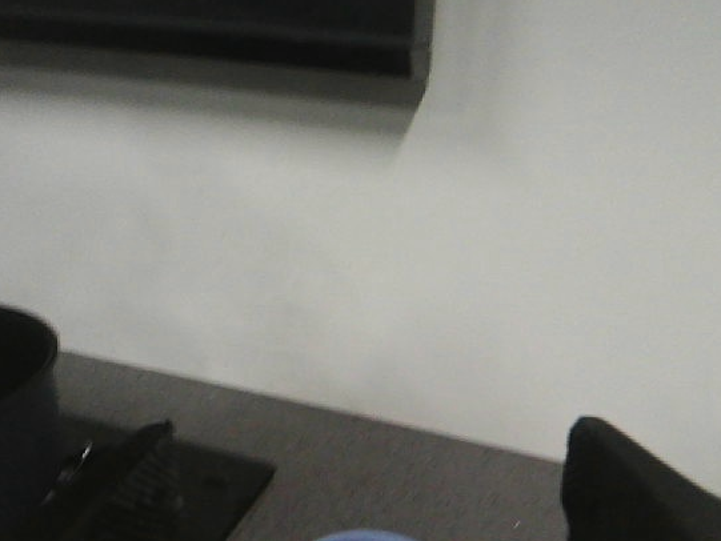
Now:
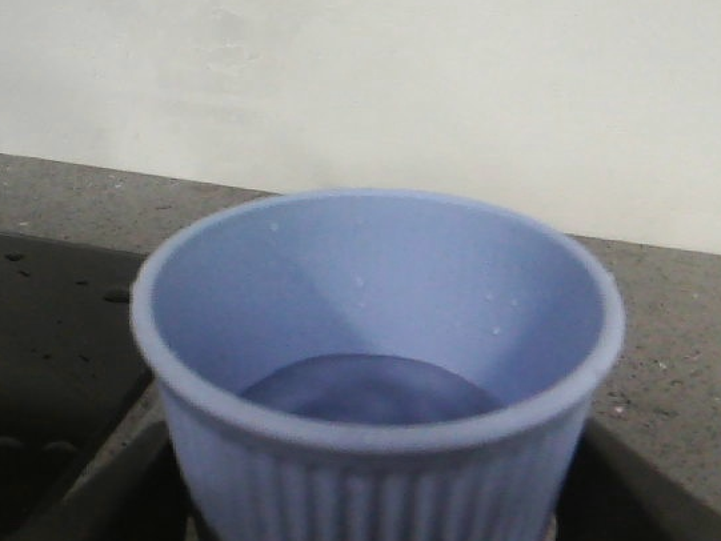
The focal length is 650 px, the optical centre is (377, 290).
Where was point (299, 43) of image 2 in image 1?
[334, 315]
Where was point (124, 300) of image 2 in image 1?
[213, 487]
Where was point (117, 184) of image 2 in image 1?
[211, 393]
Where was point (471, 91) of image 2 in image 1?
[442, 351]
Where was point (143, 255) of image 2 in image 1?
[225, 453]
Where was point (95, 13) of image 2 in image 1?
[210, 289]
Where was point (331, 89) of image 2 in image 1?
[353, 343]
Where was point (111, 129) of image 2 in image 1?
[211, 355]
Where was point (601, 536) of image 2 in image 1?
on the gripper
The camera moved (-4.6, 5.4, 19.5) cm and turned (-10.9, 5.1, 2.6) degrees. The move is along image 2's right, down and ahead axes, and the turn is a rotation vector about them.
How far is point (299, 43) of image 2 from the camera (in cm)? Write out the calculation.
Match in image 1: (334, 315)
Lens distortion: small
Corrected for the turn = (334, 315) rotated by (10.9, -5.1, -2.6) degrees = (273, 193)
Disparity in y = 193 - 43 = 150 px
Pixels from centre = 193 - 290 = -97 px
Depth = (focal length * move down - pixels from centre * move ahead) / disparity = (650 * 5.4 - (-97) * 19.5) / 150 = (3510 - (-1891.5)) / 150 = 5401.5 / 150 = 36.0 cm
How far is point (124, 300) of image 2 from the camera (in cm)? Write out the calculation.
Match in image 1: (213, 487)
Lens distortion: small
Corrected for the turn = (213, 487) rotated by (10.9, -5.1, -2.6) degrees = (164, 369)
Disparity in y = 369 - 300 = 69 px
Pixels from centre = 369 - 290 = 79 px
Depth = (focal length * move down - pixels from centre * move ahead) / disparity = (650 * 5.4 - 79 * 19.5) / 69 = (3510 - 1540.5) / 69 = 1969.5 / 69 = 28.5 cm
